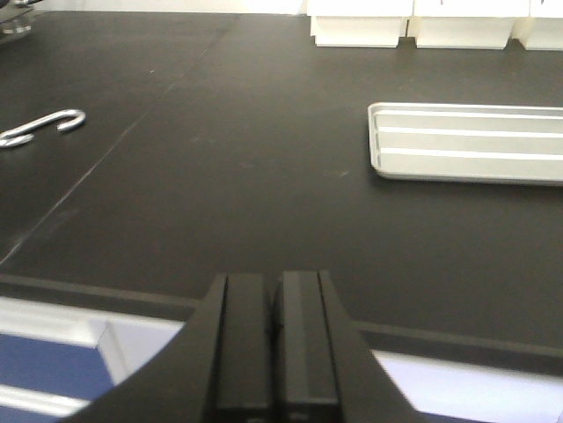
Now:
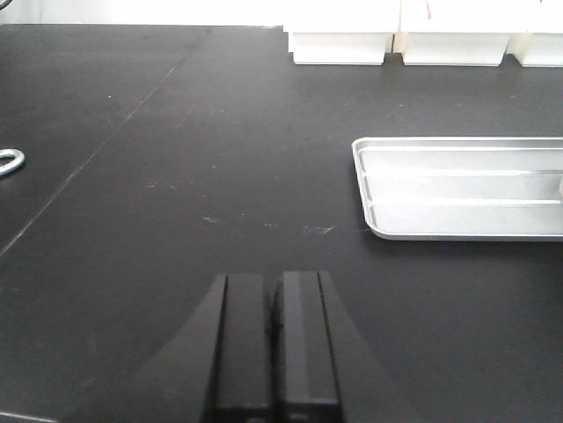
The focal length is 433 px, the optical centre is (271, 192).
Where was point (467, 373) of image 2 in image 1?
[451, 269]
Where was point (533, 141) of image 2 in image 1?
[527, 109]
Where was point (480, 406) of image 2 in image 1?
[459, 290]
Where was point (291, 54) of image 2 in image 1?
[313, 37]
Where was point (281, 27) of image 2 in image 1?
[303, 15]
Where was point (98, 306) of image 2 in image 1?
[158, 221]
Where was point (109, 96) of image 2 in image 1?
[151, 71]
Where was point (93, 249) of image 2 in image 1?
[150, 184]
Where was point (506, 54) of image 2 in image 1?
[511, 38]
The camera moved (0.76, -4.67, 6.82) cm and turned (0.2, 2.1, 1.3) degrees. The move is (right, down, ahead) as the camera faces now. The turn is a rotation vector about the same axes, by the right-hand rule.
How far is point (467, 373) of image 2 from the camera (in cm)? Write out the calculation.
In image 1: (451, 269)
Lens distortion: small
With the camera's turn undone = (451, 269) rotated by (-0.2, -2.1, -1.3) degrees = (434, 266)
Disparity in y = 266 − 373 = -107 px
Pixels from centre = 266 − 192 = 74 px
Depth = (focal length × move down − pixels from centre × move ahead) / disparity = (433 × (-4.67) − 74 × 6.82) / (-107) = (-2022.11 − 504.68) / (-107) = -2526.79 / (-107) = 23.6 cm
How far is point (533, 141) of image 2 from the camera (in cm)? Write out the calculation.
In image 1: (527, 109)
Lens distortion: small
With the camera's turn undone = (527, 109) rotated by (-0.2, -2.1, -1.3) degrees = (504, 107)
Disparity in y = 107 − 141 = -34 px
Pixels from centre = 107 − 192 = -85 px
Depth = (focal length × move down − pixels from centre × move ahead) / disparity = (433 × (-4.67) − (-85) × 6.82) / (-34) = (-2022.11 − (-579.7)) / (-34) = -1442.41 / (-34) = 42.4 cm
